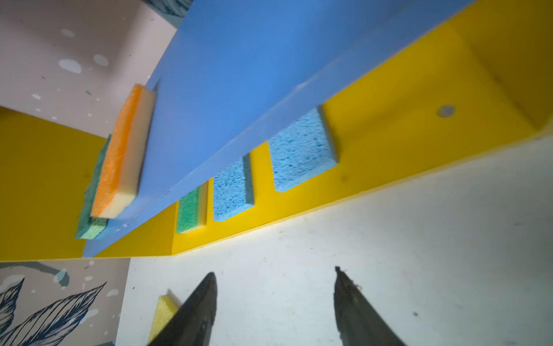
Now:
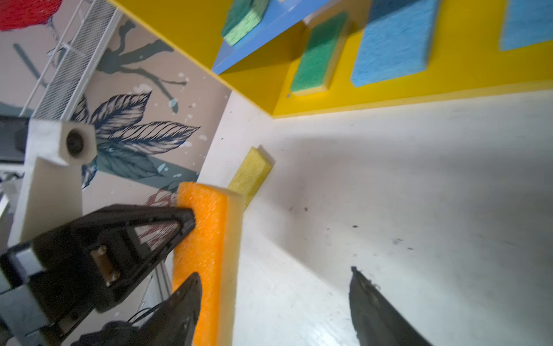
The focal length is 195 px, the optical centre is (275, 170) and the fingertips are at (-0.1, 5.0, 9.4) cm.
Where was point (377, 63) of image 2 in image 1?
[225, 206]
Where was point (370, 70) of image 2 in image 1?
[223, 212]
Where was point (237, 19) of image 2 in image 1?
[83, 230]
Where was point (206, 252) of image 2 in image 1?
out of view
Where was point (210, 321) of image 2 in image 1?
out of view
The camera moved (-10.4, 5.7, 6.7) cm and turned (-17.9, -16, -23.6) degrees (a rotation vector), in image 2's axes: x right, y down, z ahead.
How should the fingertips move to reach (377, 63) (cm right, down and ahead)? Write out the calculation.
In image 1: (225, 206)
Lens distortion: small
Without the rotation = (225, 206) rotated by (17.9, 16, 23.6) degrees = (282, 134)
Parallax in x = 282 - 377 = -95 px
Pixels from centre = 282 - 275 = 7 px
Depth = (focal length * move right - pixels from centre * move ahead) / parallax = (195 * (-10.4) - 7 * 6.7) / (-95) = (-2028 - 46.9) / (-95) = -2074.9 / (-95) = 21.8 cm
Right of the camera: about 11.4 cm
Down from the camera: about -11.1 cm
Offset = (right, down, depth) - fingertips = (11.4, -11.1, 21.8) - (-0.1, 5.0, 9.4) = (11.5, -16.1, 12.4) cm
Between the fingers? no
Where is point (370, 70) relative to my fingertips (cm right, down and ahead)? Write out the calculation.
In image 1: (223, 212)
Lens distortion: small
Without the rotation = (223, 212) rotated by (17.9, 16, 23.6) degrees = (278, 139)
Parallax in x = 278 - 370 = -92 px
Pixels from centre = 278 - 275 = 3 px
Depth = (focal length * move right - pixels from centre * move ahead) / parallax = (195 * (-10.4) - 3 * 6.7) / (-92) = (-2028 - 20.1) / (-92) = -2048.1 / (-92) = 22.3 cm
Right of the camera: about 10.9 cm
Down from the camera: about -10.7 cm
Offset = (right, down, depth) - fingertips = (10.9, -10.7, 22.3) - (-0.1, 5.0, 9.4) = (11.0, -15.7, 12.9) cm
Between the fingers? no
